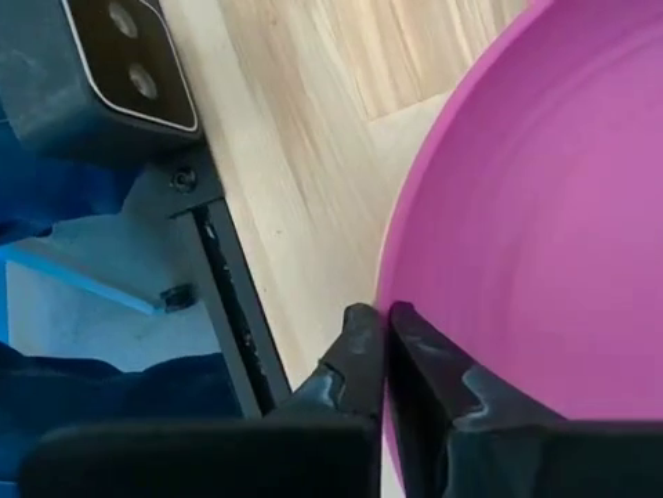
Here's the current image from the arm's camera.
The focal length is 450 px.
How do point (116, 381) and point (160, 103) compare, which is closer to the camera? -> point (160, 103)
Depth of point (276, 40) from the viewer? -> 148 millimeters
Point (514, 159) and point (408, 324): which is further from the camera? -> point (514, 159)
